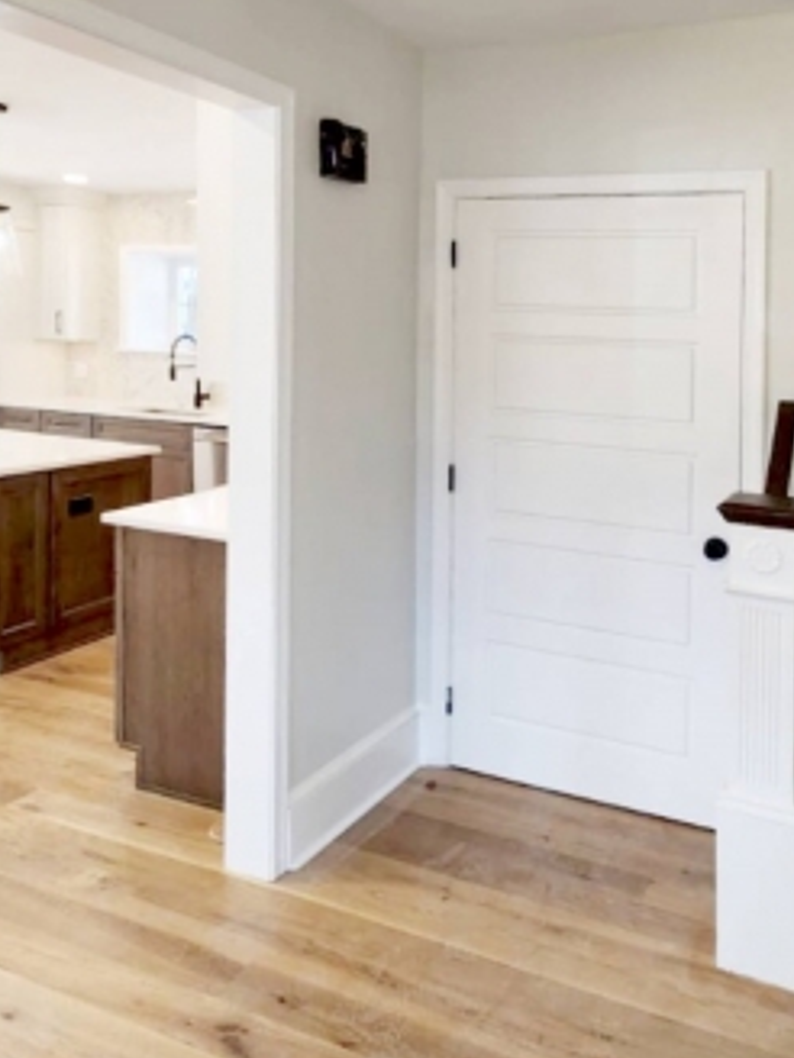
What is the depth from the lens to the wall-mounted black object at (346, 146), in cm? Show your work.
Edges: (340, 120), (340, 180)
Real size across the view: about 16.7 cm
Size in the image = 180 - 120 = 60 px
Focal length: about 1030 px
Depth = focal length * real size / size in the image = 1030 * 16.7 / 60 = 286.7 cm
